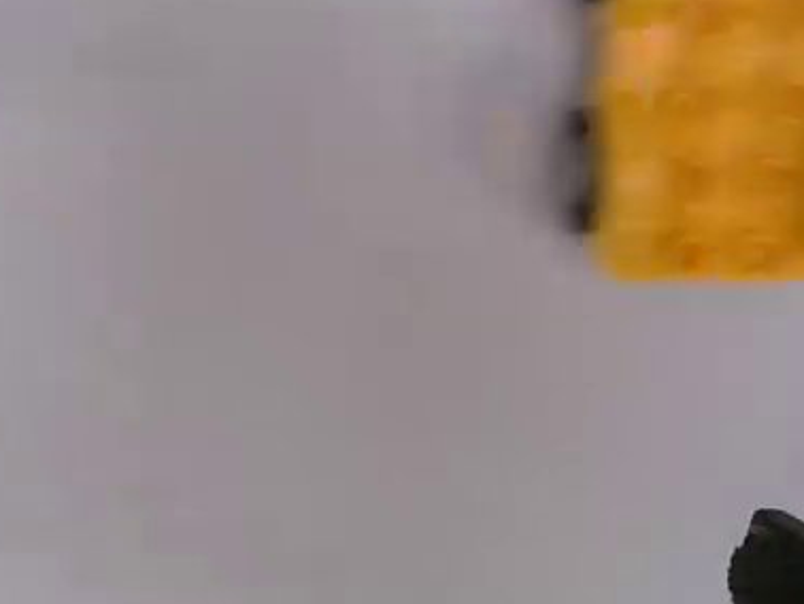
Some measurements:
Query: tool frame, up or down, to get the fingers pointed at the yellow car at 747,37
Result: up
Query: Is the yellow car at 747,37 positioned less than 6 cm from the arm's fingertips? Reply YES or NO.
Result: NO
